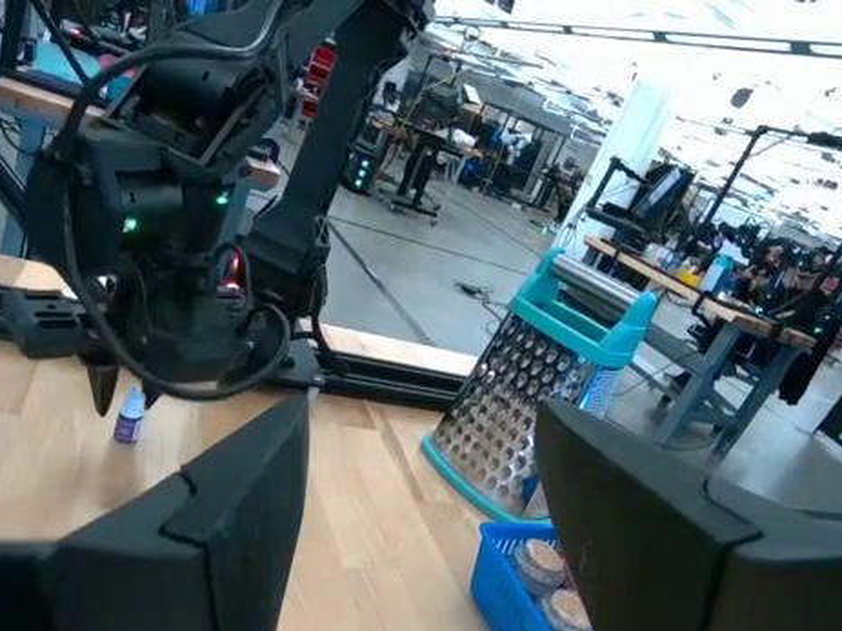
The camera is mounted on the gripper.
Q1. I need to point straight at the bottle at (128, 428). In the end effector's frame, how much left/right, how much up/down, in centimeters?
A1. left 20.4 and down 18.4

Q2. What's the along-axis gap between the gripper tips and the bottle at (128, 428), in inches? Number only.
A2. 12.1

